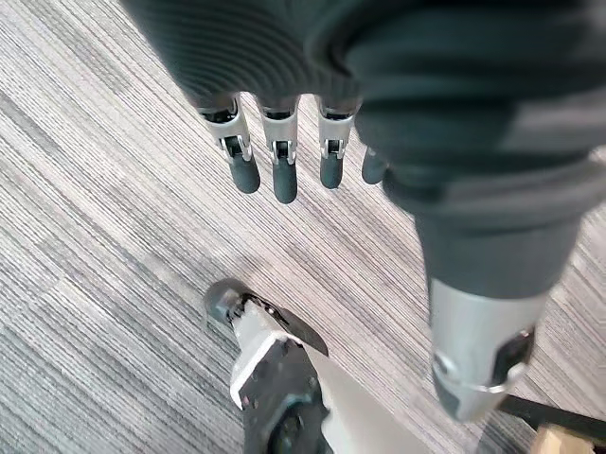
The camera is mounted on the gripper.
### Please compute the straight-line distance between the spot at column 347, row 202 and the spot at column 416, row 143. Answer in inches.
16.3

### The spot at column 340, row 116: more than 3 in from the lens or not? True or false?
True.

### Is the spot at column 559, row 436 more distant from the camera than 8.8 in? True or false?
True.

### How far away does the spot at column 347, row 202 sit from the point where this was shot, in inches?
18.2

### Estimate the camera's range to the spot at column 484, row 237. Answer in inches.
2.2

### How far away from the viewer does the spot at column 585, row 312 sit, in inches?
21.0

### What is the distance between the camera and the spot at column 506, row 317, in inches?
2.4

